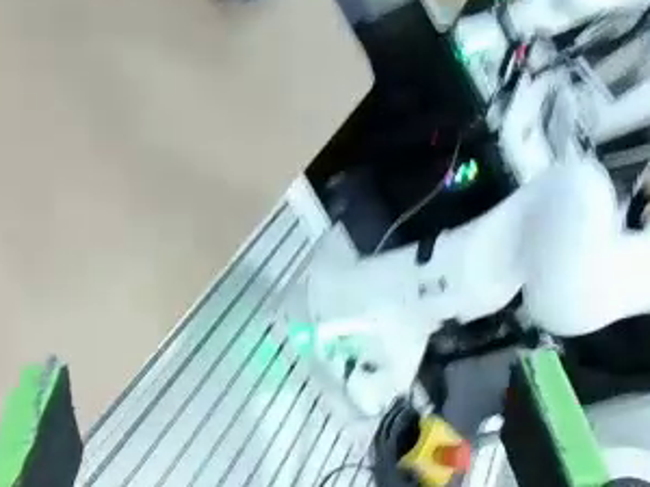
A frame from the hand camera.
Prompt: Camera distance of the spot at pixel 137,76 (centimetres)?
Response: 64.2

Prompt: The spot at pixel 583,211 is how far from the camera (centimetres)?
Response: 80.6

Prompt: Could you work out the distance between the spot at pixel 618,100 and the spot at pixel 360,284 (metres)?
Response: 2.625

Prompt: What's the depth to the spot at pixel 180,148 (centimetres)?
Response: 66.8

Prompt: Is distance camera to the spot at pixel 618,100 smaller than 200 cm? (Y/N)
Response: N

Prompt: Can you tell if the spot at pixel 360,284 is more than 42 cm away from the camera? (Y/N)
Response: Y

